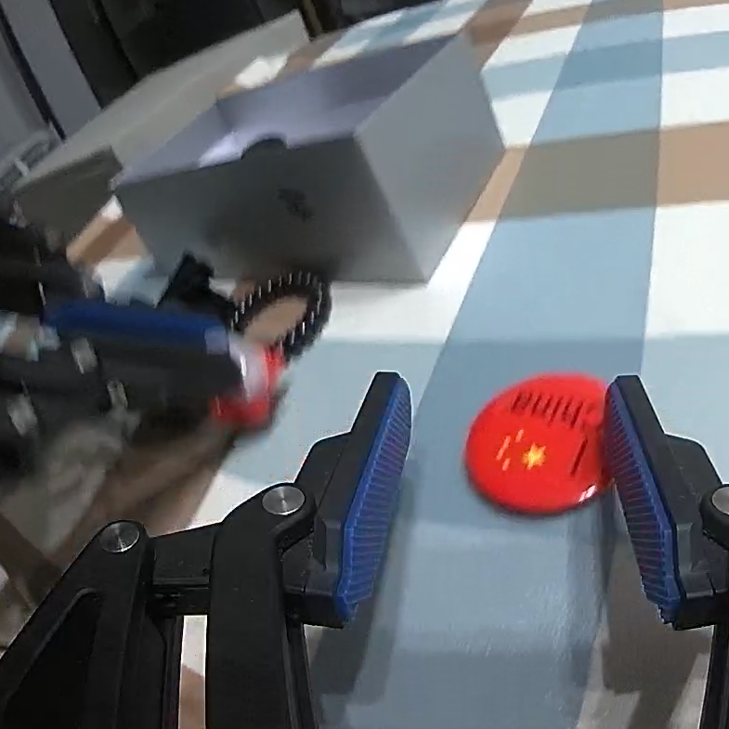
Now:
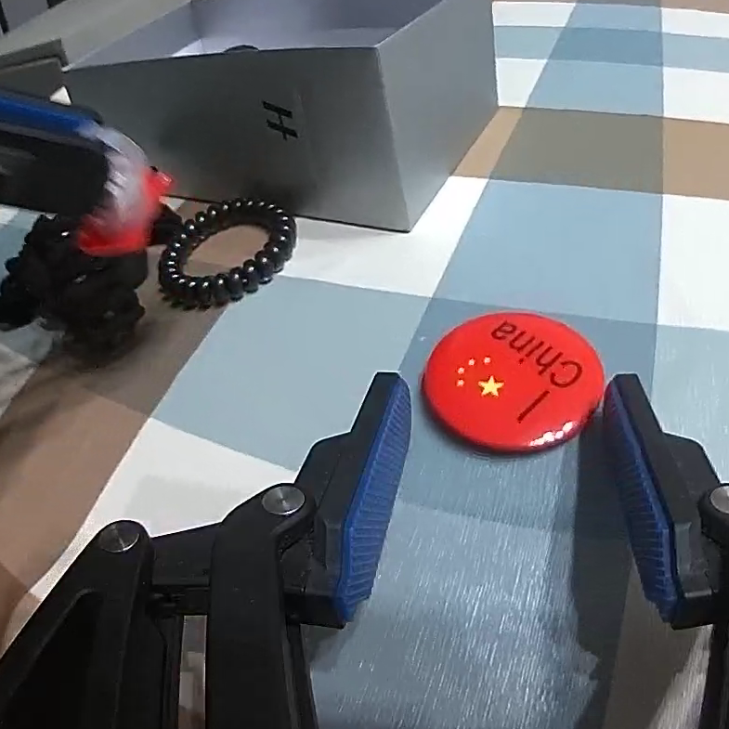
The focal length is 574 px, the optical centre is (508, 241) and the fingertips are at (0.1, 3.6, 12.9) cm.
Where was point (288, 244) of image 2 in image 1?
[324, 309]
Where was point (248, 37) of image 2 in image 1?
[274, 124]
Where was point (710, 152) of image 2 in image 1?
[707, 154]
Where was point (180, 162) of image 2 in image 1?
[226, 253]
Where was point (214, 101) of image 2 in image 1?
[239, 199]
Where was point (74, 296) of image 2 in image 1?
[145, 383]
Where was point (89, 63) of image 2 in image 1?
[133, 178]
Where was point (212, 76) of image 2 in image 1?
[234, 177]
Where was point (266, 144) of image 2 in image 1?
[291, 227]
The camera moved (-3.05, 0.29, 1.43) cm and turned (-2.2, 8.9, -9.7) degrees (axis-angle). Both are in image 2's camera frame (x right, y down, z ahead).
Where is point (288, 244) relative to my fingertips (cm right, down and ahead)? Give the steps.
In image 1: (324, 309)
Lens distortion: small
Without the rotation = (324, 309) rotated by (2.2, -8.9, 9.7) degrees = (213, 249)
Disparity in x = 213 - 288 = -75 px
Pixels from centre = 213 - 508 = -295 px
Depth = (focal length * move right - pixels from centre * move ahead) / disparity = (574 * (-3.05) - (-295) * 1.43) / (-75) = (-1750.7 - (-421.85)) / (-75) = -1328.85 / (-75) = 17.7 cm
Right of the camera ~ -7.1 cm
Down from the camera ~ 0.1 cm
Offset = (right, down, depth) - fingertips = (-7.1, 0.1, 17.7) - (0.1, 3.6, 12.9) = (-7.2, -3.5, 4.8) cm
Between the fingers? no
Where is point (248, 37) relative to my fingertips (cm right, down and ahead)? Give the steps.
In image 1: (274, 124)
Lens distortion: too large to triangulate
Estimated depth ~ 27.3 cm
Right of the camera ~ -14.0 cm
Down from the camera ~ -11.0 cm
Offset = (right, down, depth) - fingertips = (-14.0, -11.0, 27.3) - (0.1, 3.6, 12.9) = (-14.1, -14.6, 14.4) cm
Between the fingers? no
